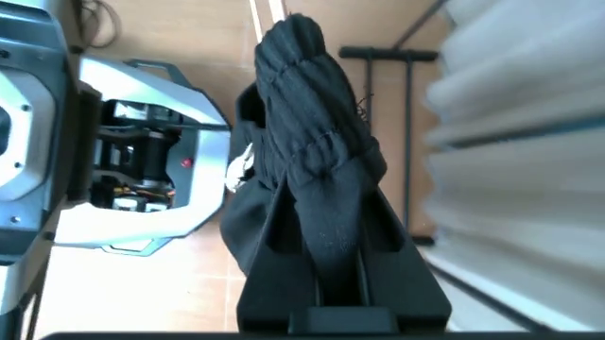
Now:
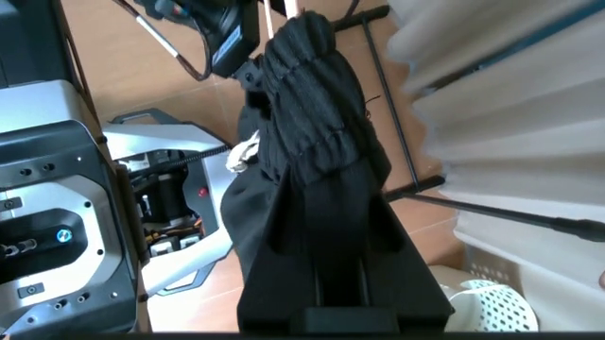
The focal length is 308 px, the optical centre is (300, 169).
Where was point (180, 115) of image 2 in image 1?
[195, 81]
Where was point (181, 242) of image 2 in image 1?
[148, 205]
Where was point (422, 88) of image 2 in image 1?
[444, 143]
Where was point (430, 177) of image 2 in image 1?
[421, 235]
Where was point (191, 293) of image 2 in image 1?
[136, 260]
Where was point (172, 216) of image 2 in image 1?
[148, 176]
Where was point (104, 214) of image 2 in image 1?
[41, 126]
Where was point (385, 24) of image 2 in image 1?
[429, 68]
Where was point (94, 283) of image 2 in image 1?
out of view
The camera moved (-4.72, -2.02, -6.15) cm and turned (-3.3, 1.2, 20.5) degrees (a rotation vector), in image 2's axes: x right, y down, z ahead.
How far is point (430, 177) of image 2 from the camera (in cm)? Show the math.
Same point in image 1: (421, 235)
Lens distortion: small
Corrected for the turn = (421, 235) rotated by (3.3, -1.2, -20.5) degrees = (425, 172)
Shift in x = 425 - 430 = -5 px, too small to triangulate
Depth ≈ 132.9 cm
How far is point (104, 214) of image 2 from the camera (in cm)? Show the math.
Same point in image 1: (41, 126)
Lens distortion: small
Corrected for the turn = (41, 126) rotated by (3.3, -1.2, -20.5) degrees = (28, 204)
Shift in x = 28 - 104 = -76 px
Pixels from centre = 28 - 300 = -272 px
Depth = (focal length * move right - pixels from centre * move ahead) / shift = (308 * (-4.72) - (-272) * (-6.15)) / (-76) = (-1453.76 - 1672.8) / (-76) = -3126.56 / (-76) = 41.1 cm
